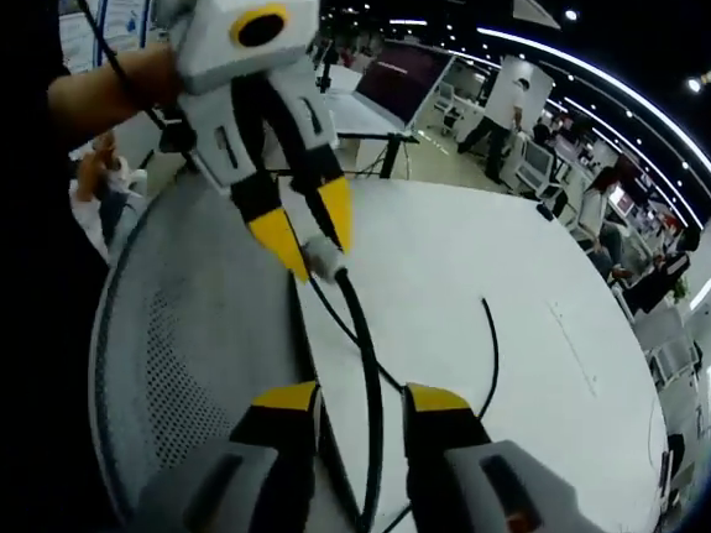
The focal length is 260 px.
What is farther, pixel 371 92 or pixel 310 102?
pixel 371 92

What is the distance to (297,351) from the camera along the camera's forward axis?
33.9 centimetres

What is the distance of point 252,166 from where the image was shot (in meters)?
0.123

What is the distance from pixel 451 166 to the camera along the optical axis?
3.058 metres

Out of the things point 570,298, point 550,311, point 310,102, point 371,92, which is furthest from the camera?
point 371,92

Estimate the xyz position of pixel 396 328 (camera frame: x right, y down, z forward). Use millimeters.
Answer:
(62, 94, 385)

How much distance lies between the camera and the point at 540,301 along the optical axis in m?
0.513

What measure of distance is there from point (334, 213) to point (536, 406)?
46.2cm

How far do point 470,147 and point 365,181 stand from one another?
369.2 centimetres

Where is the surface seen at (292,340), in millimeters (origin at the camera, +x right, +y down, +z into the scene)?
(-88, 102, 344)

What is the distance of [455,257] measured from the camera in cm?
53.4

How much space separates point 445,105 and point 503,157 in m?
1.580

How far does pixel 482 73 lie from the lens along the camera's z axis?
394.3cm

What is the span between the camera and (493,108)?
9.089 ft

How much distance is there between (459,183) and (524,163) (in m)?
0.874

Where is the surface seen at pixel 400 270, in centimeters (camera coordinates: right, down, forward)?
(8.1, 0.7, 47.1)

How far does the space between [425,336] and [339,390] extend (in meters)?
0.161

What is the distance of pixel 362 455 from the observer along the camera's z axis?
0.250m

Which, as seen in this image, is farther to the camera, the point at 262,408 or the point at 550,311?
the point at 550,311

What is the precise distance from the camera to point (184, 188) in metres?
0.179

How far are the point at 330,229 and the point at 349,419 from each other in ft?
0.801

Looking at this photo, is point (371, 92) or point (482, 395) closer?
point (482, 395)

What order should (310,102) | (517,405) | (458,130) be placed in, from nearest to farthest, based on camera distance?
(310,102)
(517,405)
(458,130)
